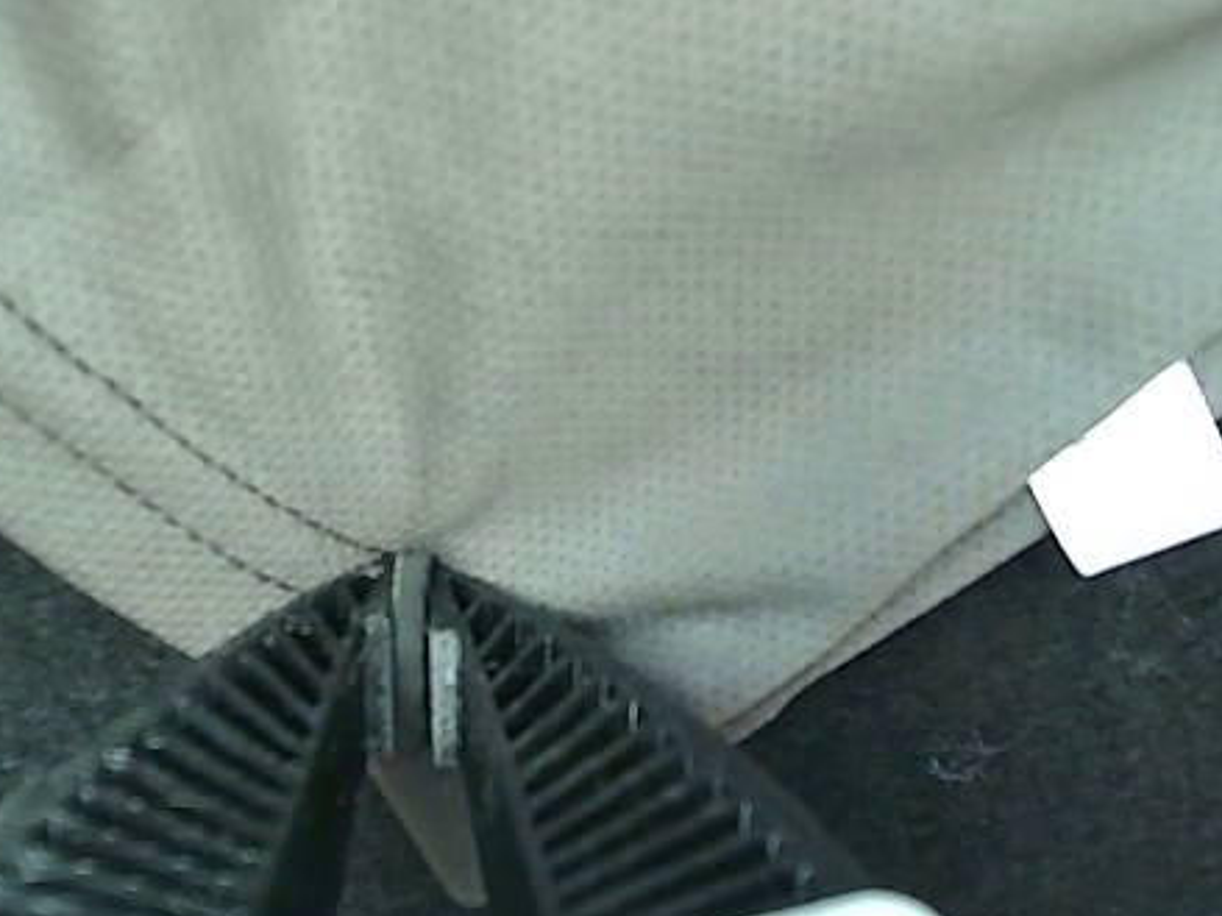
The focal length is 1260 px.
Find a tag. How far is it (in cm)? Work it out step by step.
Position in the image: (1139, 469)
Endpoints: (1044, 517), (1219, 438)
Size in pixels = sqrt((1219 - 1044)**2 + (517 - 438)**2) = 192 px
True size ~ 2.1 cm
Depth = focal length * true size / size in pixels = 1260 * 2.1 / 192 = 13.8 cm
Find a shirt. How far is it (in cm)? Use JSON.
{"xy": [644, 146], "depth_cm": 13.4}
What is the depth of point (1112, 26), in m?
0.13
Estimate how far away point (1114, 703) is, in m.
0.14
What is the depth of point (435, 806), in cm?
15.5
